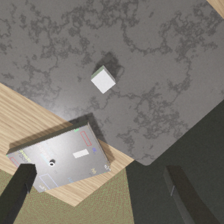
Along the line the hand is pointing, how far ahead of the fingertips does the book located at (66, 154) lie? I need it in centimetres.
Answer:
About 27.2 centimetres.
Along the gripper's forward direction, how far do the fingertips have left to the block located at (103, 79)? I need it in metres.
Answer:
Looks like 0.264 metres.
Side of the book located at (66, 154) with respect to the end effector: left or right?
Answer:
For the book located at (66, 154), it's left.
